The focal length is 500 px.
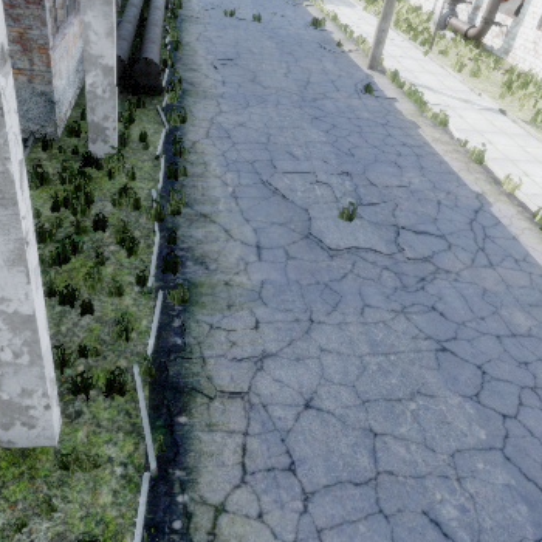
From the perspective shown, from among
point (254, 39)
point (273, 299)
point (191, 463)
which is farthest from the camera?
point (254, 39)

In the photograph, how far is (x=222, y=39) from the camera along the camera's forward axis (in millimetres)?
19967

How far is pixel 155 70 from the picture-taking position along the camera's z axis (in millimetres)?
12808

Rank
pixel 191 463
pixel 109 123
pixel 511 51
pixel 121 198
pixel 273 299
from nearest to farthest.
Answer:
pixel 191 463
pixel 273 299
pixel 121 198
pixel 109 123
pixel 511 51

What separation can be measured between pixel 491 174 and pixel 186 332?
33.4ft

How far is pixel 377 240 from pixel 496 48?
21.2 metres

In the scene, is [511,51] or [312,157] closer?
[312,157]

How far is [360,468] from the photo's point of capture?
6251 millimetres

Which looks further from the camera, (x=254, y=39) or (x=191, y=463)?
(x=254, y=39)

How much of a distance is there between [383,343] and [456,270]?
2835 millimetres

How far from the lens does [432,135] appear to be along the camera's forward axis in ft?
49.6

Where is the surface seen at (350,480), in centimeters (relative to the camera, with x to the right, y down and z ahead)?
(93, 244, 611)

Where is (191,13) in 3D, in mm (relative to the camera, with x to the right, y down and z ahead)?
(-3862, -12448, 22726)

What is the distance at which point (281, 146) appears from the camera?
12.9 metres

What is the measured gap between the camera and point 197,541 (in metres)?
5.32

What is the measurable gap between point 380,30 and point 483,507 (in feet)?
57.7

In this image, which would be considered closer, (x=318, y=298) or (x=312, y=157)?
(x=318, y=298)

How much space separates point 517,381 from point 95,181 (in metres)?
8.55

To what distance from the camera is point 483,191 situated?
1264 cm

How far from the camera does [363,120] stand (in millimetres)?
15232

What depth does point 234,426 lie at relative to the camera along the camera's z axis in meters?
6.39

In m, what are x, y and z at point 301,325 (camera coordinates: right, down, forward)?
(0.46, 0.83, 7.92)

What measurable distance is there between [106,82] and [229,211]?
12.1 feet
